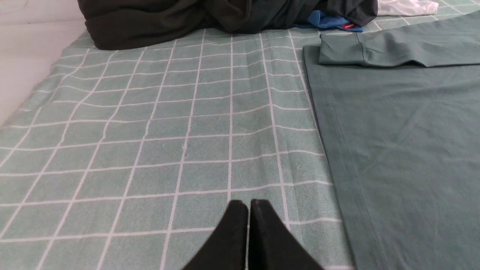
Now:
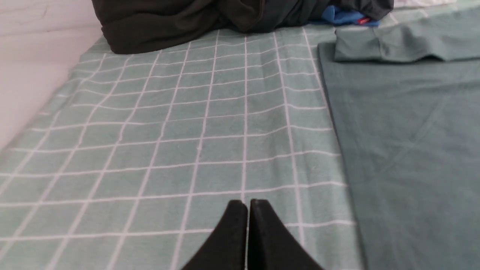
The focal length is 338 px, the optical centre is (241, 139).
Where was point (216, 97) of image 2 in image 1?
[202, 96]
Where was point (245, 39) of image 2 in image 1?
[231, 39]
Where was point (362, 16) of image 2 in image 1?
[347, 22]
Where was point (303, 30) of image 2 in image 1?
[289, 33]
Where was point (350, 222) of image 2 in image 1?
[335, 220]
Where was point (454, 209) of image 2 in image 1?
[433, 208]
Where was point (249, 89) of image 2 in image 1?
[234, 89]
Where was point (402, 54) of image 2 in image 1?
[384, 59]
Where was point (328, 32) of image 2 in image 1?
[313, 36]
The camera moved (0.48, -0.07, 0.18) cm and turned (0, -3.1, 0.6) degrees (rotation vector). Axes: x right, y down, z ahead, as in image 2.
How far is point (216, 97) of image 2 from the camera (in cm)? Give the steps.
In image 1: (202, 96)
Lens distortion: small
With the camera's turn undone = (202, 96) rotated by (0, 3.1, -0.6) degrees = (220, 97)
Shift in x = 220 - 216 = 4 px, too small to triangulate
Depth ≈ 43.1 cm
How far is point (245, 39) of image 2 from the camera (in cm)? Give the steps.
In image 1: (231, 39)
Lens distortion: small
With the camera's turn undone = (231, 39) rotated by (0, 3.1, -0.6) degrees = (248, 39)
Shift in x = 248 - 245 = 3 px, too small to triangulate
Depth ≈ 55.9 cm
